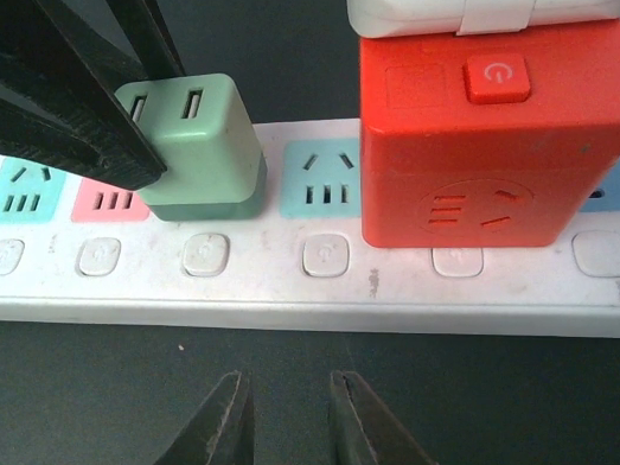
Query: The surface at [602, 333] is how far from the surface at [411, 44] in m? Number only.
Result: 0.110
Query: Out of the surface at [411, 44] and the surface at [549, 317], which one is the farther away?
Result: surface at [549, 317]
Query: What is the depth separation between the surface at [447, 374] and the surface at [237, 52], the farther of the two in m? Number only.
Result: 0.090
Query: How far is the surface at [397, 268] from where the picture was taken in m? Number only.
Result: 0.151
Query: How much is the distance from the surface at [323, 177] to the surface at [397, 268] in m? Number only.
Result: 0.044
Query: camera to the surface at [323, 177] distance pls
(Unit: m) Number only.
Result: 0.170
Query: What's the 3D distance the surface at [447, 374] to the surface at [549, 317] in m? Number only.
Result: 0.038
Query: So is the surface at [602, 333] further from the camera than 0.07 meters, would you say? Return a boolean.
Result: True
